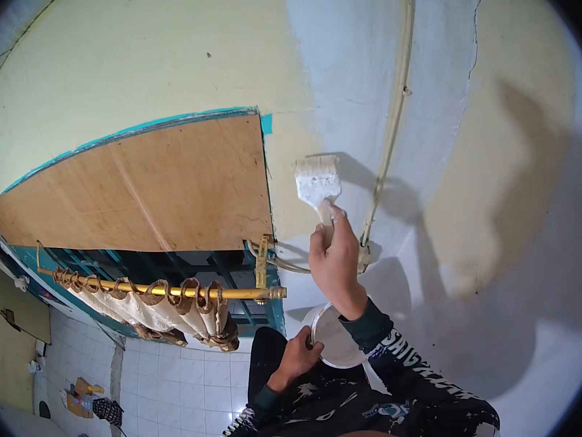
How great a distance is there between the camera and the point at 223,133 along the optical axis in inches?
14.22

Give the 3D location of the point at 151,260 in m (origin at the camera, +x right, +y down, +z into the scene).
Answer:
(-0.661, 0.203, 0.900)

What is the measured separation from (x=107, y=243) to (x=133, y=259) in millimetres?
420

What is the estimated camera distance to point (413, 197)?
1.675ft

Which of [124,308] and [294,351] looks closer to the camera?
[294,351]

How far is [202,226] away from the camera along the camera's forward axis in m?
0.542

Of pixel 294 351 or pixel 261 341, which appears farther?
pixel 261 341

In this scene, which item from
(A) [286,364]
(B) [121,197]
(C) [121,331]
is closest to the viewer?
(A) [286,364]

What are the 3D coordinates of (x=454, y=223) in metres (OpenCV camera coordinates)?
(0.386, 0.012, 0.423)

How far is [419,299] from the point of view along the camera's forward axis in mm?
558

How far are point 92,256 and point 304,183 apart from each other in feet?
3.750

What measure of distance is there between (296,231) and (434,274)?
0.397m

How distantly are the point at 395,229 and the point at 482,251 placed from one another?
291 mm

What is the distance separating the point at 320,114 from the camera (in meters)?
0.353

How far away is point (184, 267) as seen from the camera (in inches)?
35.80

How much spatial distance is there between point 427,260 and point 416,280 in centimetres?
8.7

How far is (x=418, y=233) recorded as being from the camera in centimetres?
57.7

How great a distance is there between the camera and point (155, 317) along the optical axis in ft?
2.270

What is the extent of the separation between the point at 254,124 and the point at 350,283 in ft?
0.982

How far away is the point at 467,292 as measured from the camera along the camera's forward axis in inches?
14.15

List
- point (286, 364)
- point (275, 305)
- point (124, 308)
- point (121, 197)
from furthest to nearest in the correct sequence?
point (275, 305) > point (124, 308) > point (121, 197) > point (286, 364)

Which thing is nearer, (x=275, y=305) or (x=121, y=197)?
(x=121, y=197)

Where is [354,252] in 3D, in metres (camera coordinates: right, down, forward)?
(0.093, 0.050, 0.318)
